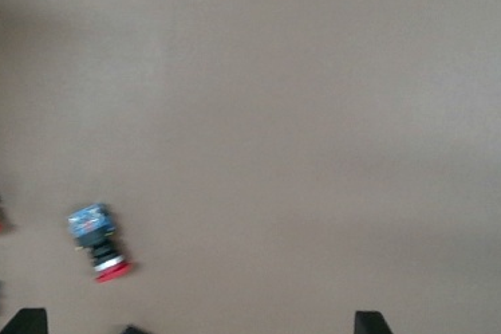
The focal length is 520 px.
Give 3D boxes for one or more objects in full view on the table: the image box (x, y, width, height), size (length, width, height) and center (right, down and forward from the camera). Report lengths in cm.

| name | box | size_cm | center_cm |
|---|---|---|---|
| small toy figure | [68, 204, 63, 79] | [7.8, 4.0, 3.1] | [-15.5, 7.7, 53.5] |

